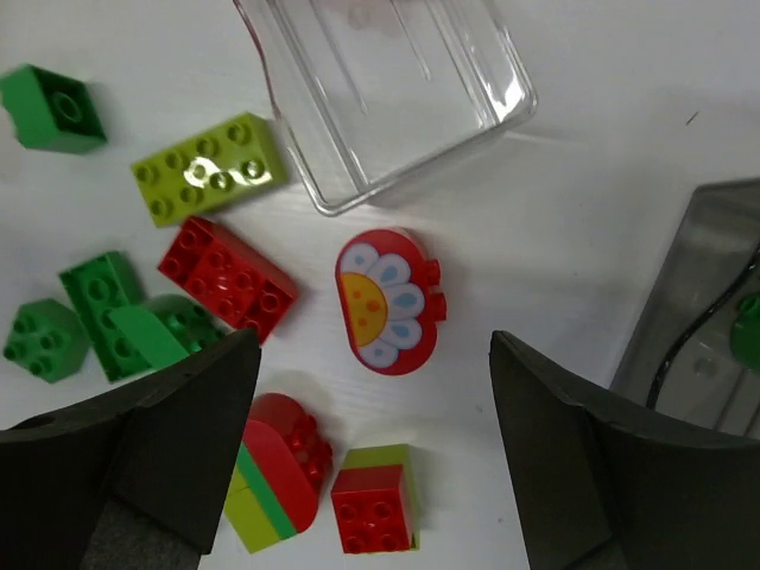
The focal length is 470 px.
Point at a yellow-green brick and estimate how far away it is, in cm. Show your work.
Pixel: (228, 163)
Edges: (142, 196), (274, 144)
Apparent span = √((274 − 142)² + (196 − 144)²) = 142 px
Real span ≈ 6.7 cm
Depth = focal length × real span / apparent span = 470 × 6.7 / 142 = 22.2 cm
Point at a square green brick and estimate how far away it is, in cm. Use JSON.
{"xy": [49, 106], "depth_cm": 20.4}
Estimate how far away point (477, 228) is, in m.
0.217
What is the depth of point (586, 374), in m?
0.221
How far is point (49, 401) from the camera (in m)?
0.263
